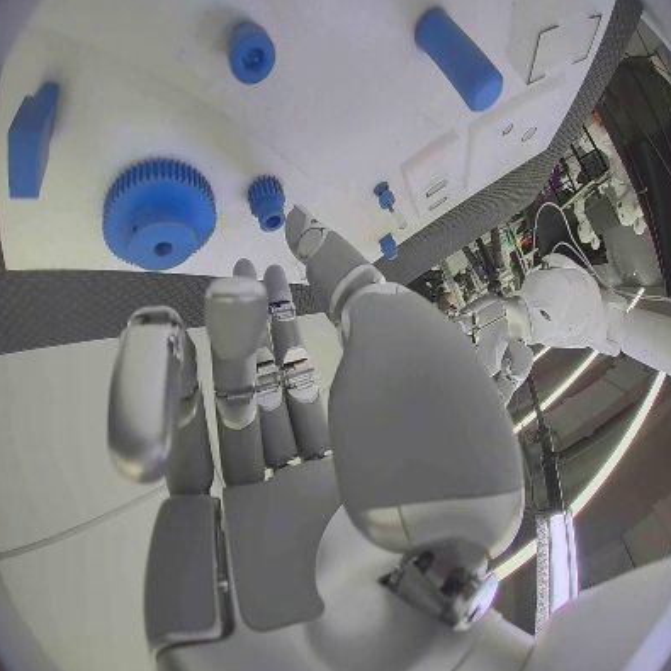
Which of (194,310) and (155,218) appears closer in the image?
(155,218)

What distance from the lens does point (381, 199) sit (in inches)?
7.25

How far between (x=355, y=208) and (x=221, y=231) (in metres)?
0.120

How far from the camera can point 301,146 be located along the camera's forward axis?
11.4 cm

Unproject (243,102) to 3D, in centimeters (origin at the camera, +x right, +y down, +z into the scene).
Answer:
(-4.1, -8.1, 7.6)

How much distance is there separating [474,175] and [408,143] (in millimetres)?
135

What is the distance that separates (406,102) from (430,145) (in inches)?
2.18

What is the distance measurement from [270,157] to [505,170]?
300mm

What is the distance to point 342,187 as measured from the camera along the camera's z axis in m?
0.165

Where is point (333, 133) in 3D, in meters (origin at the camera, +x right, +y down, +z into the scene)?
(-0.001, -0.094, 0.114)

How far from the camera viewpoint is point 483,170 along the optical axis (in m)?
0.209

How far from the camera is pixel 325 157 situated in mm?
129

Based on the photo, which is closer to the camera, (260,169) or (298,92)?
(298,92)

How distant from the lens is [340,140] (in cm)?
12.1

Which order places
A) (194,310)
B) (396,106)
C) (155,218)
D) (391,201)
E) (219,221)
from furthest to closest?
1. (194,310)
2. (391,201)
3. (219,221)
4. (396,106)
5. (155,218)

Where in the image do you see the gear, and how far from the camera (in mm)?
[158,216], 81 mm

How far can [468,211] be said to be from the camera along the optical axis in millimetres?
347

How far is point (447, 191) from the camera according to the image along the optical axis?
0.227m
